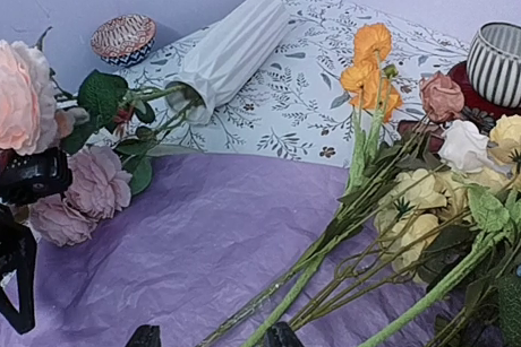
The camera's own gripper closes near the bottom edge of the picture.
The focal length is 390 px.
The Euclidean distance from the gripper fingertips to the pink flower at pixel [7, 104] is 185 mm.
